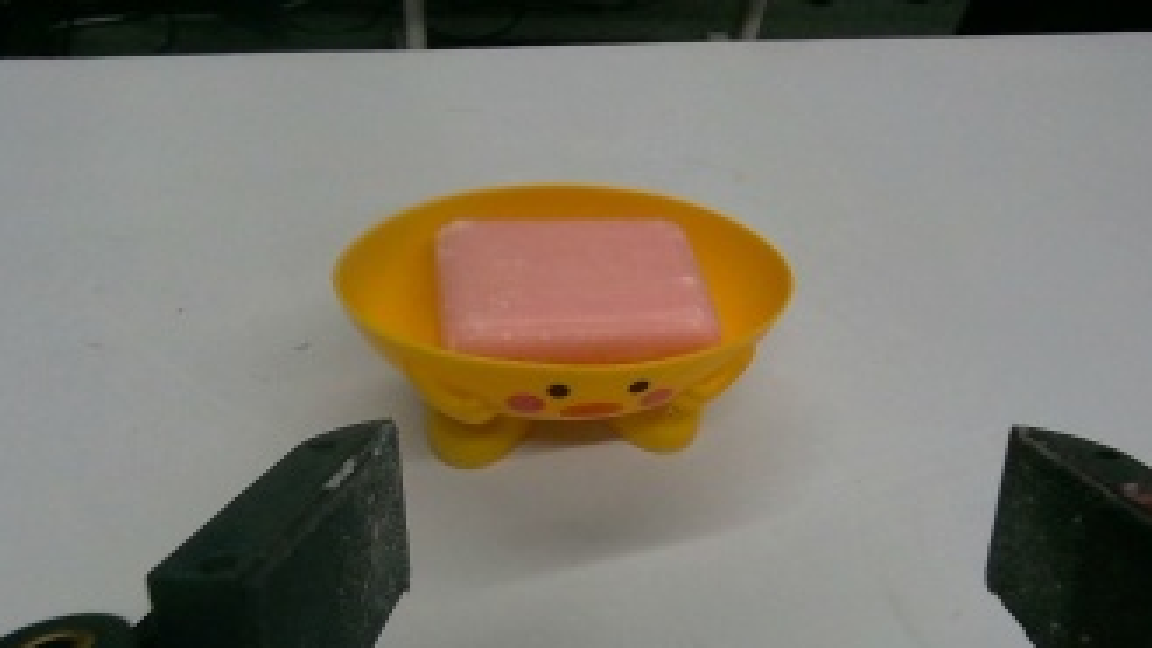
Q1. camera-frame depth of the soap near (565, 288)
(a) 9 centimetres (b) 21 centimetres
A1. (b) 21 centimetres

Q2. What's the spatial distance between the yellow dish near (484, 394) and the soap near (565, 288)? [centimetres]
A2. 4 centimetres

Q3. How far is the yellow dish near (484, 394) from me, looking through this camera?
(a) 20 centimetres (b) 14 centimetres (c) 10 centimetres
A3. (a) 20 centimetres

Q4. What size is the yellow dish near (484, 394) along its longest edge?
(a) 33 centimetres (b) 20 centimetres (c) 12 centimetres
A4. (c) 12 centimetres

